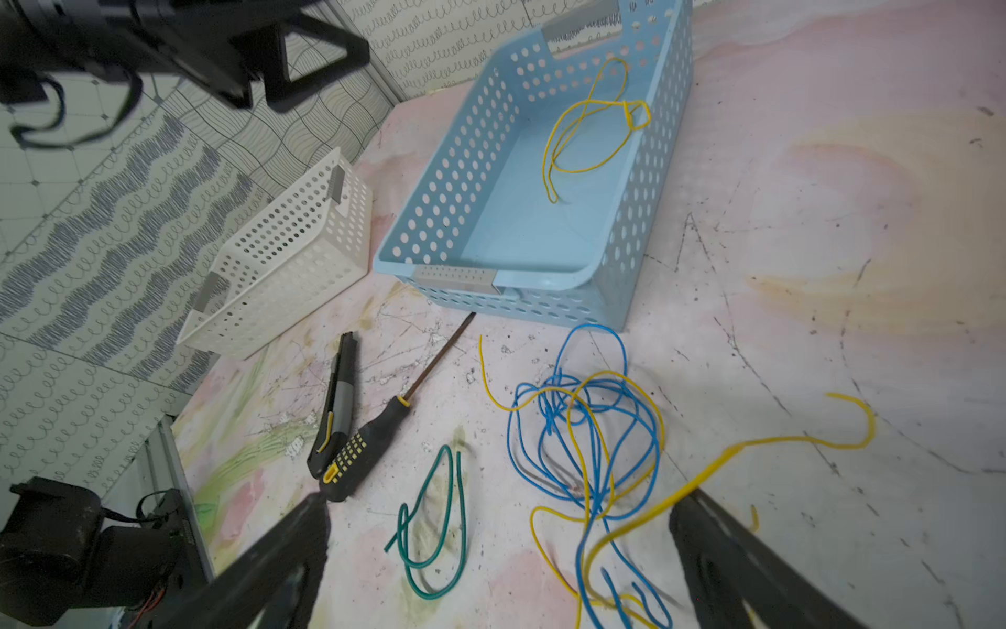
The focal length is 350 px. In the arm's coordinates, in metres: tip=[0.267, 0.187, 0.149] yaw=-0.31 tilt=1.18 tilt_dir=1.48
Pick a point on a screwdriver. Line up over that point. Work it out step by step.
Screwdriver: at (358, 457)
Going straight down, the gripper lands at: (620, 557)
Offset right in the image ≈ -0.196 m
Offset up in the image ≈ 0.070 m
Image right, in the arm's axes = (cos(yaw), sin(yaw)) = (cos(-0.31), sin(-0.31)) = (0.952, -0.305)
Image up, in the arm's axes = (-sin(yaw), cos(yaw)) = (0.305, 0.952)
Move = offset right × image right + offset up × image up = -0.196 × (0.952, -0.305) + 0.070 × (0.305, 0.952) = (-0.165, 0.126) m
Goal = tip + move = (0.267, 0.187) + (-0.165, 0.126) = (0.102, 0.313) m
Length of the move = √((-0.165)² + 0.126²) = 0.208 m
Already lined up (within 0.02 m)? 0.208 ≥ 0.02, so no
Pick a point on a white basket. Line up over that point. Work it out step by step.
White basket: at (295, 256)
Going straight down, the gripper lands at: (620, 557)
Offset right in the image ≈ -0.309 m
Offset up in the image ≈ 0.287 m
Image right, in the arm's axes = (cos(yaw), sin(yaw)) = (cos(-0.31), sin(-0.31)) = (0.952, -0.305)
Image up, in the arm's axes = (-sin(yaw), cos(yaw)) = (0.305, 0.952)
Move = offset right × image right + offset up × image up = -0.309 × (0.952, -0.305) + 0.287 × (0.305, 0.952) = (-0.207, 0.367) m
Goal = tip + move = (0.267, 0.187) + (-0.207, 0.367) = (0.060, 0.554) m
Length of the move = √((-0.207)² + 0.367²) = 0.421 m
Already lined up (within 0.02 m)? 0.421 ≥ 0.02, so no
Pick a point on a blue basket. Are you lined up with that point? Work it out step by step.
Blue basket: at (498, 252)
Going straight down, the gripper lands at: (620, 557)
Offset right in the image ≈ -0.069 m
Offset up in the image ≈ 0.241 m
Image right, in the arm's axes = (cos(yaw), sin(yaw)) = (cos(-0.31), sin(-0.31)) = (0.952, -0.305)
Image up, in the arm's axes = (-sin(yaw), cos(yaw)) = (0.305, 0.952)
Move = offset right × image right + offset up × image up = -0.069 × (0.952, -0.305) + 0.241 × (0.305, 0.952) = (0.008, 0.250) m
Goal = tip + move = (0.267, 0.187) + (0.008, 0.250) = (0.275, 0.437) m
Length of the move = √(0.008² + 0.250²) = 0.250 m
Lined up (within 0.02 m)? 0.250 ≥ 0.02, so no
